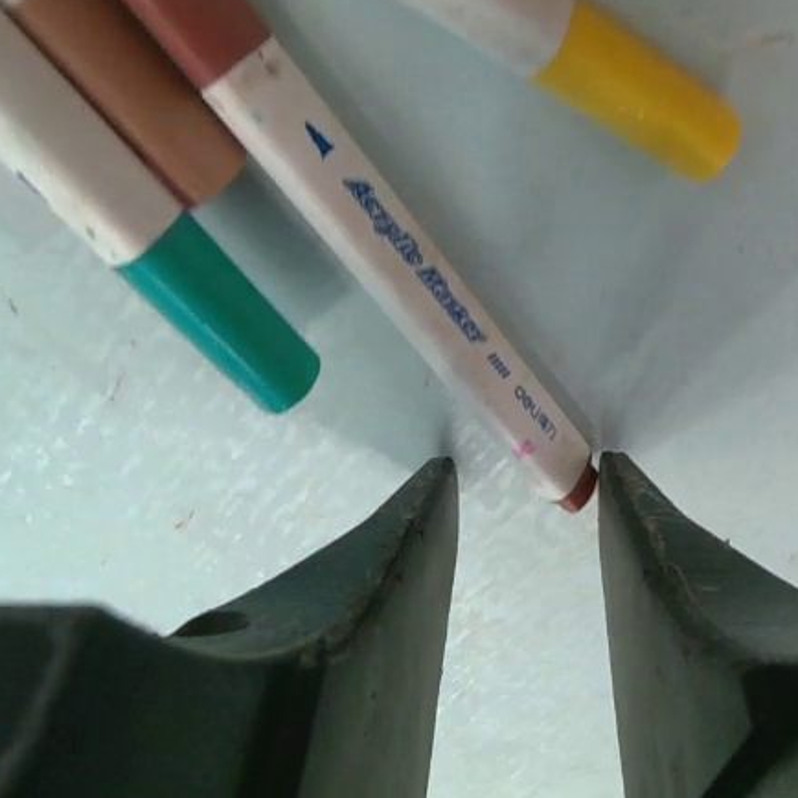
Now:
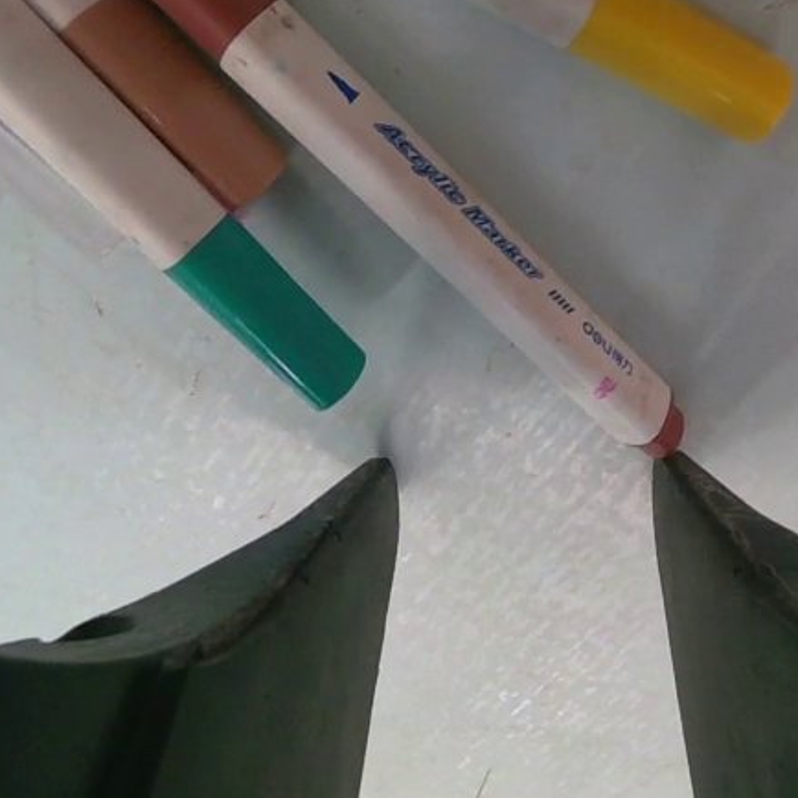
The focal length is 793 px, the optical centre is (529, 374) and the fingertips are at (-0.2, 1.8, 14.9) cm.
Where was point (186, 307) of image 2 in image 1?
[115, 308]
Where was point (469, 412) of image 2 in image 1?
[403, 426]
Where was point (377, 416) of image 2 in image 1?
[309, 426]
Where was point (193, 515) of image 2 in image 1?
[104, 525]
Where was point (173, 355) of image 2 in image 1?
[94, 358]
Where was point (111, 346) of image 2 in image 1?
[24, 346]
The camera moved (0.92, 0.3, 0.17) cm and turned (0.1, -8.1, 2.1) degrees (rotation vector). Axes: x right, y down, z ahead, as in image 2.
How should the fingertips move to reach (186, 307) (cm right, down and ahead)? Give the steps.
Match in image 1: (115, 308)
Lens distortion: small
Corrected for the turn = (115, 308) rotated by (-0.1, 8.1, -2.1) degrees = (247, 326)
Parallax in x = 247 − 186 = 61 px
Pixels from centre = 247 − 529 = -282 px
Depth = (focal length × move right − pixels from centre × move ahead) ÷ parallax = (793 × 0.92 − (-282) × 0.17) ÷ 61 = (729.56 − (-47.94)) ÷ 61 = 777.5 ÷ 61 = 12.7 cm
Right of the camera = (x − centre x) × depth ÷ focal length = (186 − 529) × 12.7 ÷ 793 = -5.5 cm
Down from the camera = (y − centre y) × depth ÷ focal length = (307 − 374) × 12.7 ÷ 793 = -1.1 cm
From the fingertips = (right, down, depth) − fingertips = (-5.5, -1.1, 12.7) − (-0.2, 1.8, 14.9) = (-5.3, -2.9, -2.2) cm
Between the fingers? no
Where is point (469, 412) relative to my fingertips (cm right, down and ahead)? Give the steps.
Match in image 1: (403, 426)
Lens distortion: small
Corrected for the turn = (403, 426) rotated by (-0.1, 8.1, -2.1) degrees = (518, 429)
Parallax in x = 518 − 469 = 49 px
Pixels from centre = 518 − 529 = -11 px
Depth = (focal length × move right − pixels from centre × move ahead) ÷ parallax = (793 × 0.92 − (-11) × 0.17) ÷ 49 = (729.56 − (-1.87)) ÷ 49 = 731.43 ÷ 49 = 14.9 cm
Right of the camera = (x − centre x) × depth ÷ focal length = (469 − 529) × 14.9 ÷ 793 = -1.1 cm
Down from the camera = (y − centre y) × depth ÷ focal length = (412 − 374) × 14.9 ÷ 793 = 0.7 cm
From the fingertips = (right, down, depth) − fingertips = (-1.1, 0.7, 14.9) − (-0.2, 1.8, 14.9) = (-0.9, -1.1, 0.0) cm
Between the fingers? maybe
